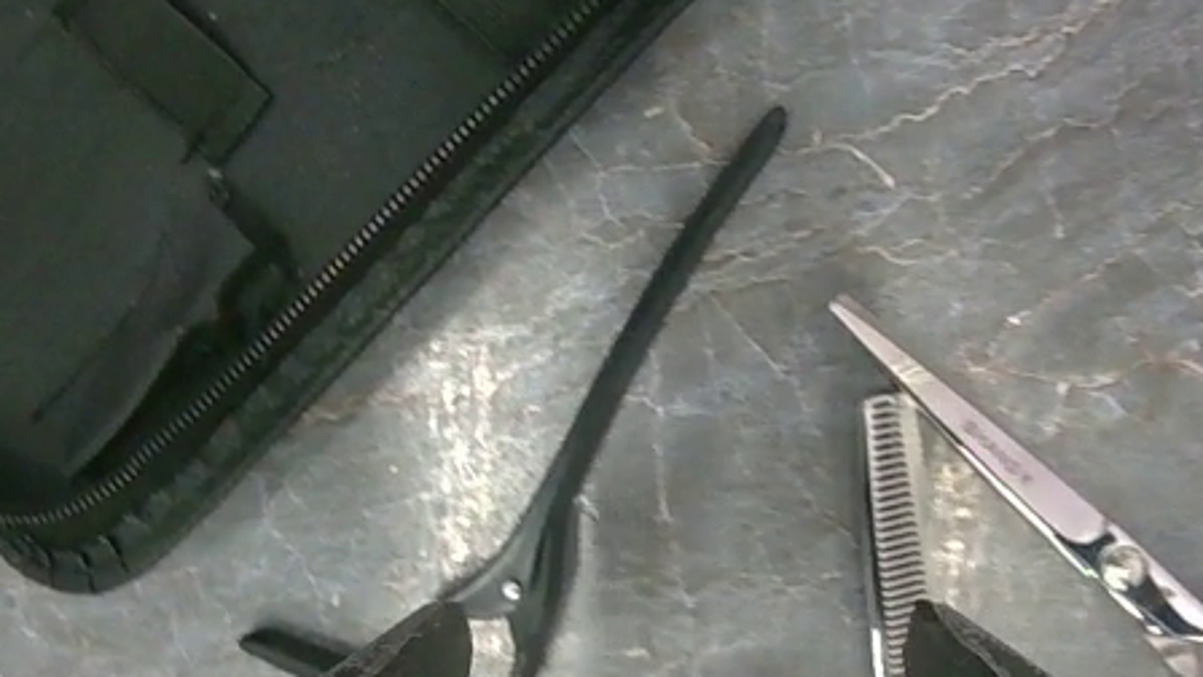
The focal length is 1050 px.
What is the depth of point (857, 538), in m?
0.200
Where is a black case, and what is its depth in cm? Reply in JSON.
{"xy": [165, 76], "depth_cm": 18.2}
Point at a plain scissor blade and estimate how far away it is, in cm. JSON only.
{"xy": [1032, 487], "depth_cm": 19.6}
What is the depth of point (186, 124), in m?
0.182
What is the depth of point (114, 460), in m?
0.182
